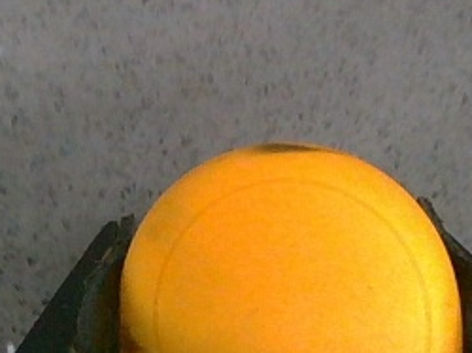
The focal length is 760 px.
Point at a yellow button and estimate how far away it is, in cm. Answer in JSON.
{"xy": [293, 331], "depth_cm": 7.7}
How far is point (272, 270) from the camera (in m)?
0.080
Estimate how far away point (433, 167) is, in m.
0.253
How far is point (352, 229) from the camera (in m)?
0.081
